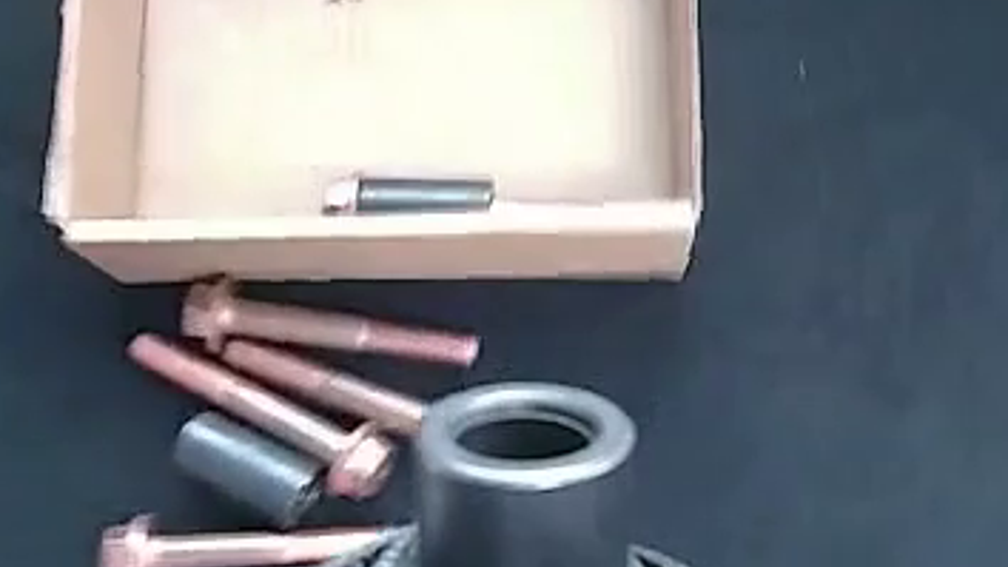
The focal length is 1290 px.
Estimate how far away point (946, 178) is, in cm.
35.6
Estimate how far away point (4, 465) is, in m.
0.351
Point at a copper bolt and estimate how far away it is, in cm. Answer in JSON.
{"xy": [220, 314], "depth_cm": 33.9}
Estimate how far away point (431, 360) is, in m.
0.350
